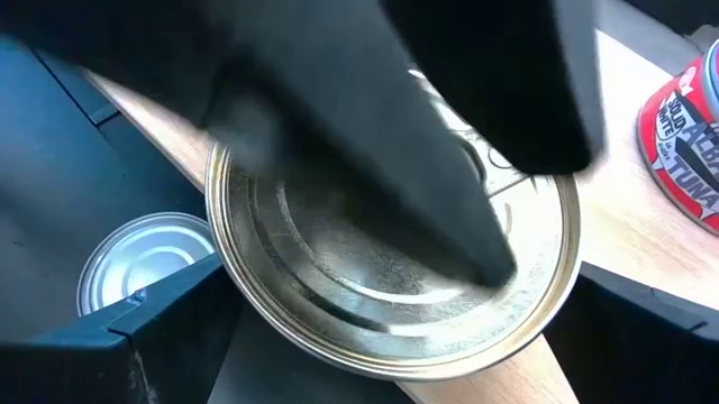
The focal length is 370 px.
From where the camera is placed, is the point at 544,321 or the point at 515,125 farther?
the point at 544,321

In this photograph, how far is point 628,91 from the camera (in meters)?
0.18

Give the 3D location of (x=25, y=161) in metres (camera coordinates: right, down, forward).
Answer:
(-0.259, -0.032, 0.281)

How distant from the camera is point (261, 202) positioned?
83 mm

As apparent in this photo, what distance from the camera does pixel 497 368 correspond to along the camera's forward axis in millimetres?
117

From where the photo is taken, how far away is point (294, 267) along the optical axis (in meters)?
0.08

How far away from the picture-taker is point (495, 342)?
0.07 meters

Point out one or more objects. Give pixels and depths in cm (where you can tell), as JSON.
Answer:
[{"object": "lid", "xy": [393, 309], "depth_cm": 7.6}, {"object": "silver-lidded can", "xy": [382, 237]}]

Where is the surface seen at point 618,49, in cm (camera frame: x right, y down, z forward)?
(13.3, -7.9, 18.8)

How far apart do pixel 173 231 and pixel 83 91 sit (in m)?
0.17

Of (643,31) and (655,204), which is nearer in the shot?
(655,204)

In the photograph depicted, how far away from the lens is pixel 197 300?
77mm

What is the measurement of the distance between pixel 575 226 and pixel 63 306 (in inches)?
11.68

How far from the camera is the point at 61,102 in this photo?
30.6 cm

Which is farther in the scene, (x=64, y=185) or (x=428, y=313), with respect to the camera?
(x=64, y=185)

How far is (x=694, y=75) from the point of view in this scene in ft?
0.44

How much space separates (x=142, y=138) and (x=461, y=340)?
31.3cm

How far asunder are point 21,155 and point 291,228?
1.059ft
